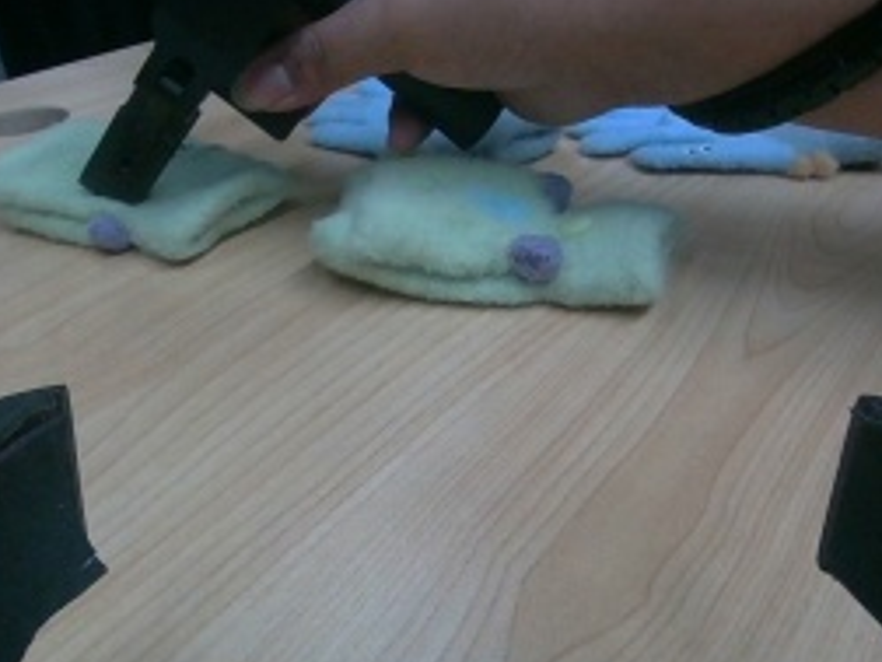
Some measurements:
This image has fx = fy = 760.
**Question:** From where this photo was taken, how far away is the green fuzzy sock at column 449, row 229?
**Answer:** 23.8 centimeters

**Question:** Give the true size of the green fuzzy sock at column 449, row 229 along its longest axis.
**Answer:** 10.8 centimeters

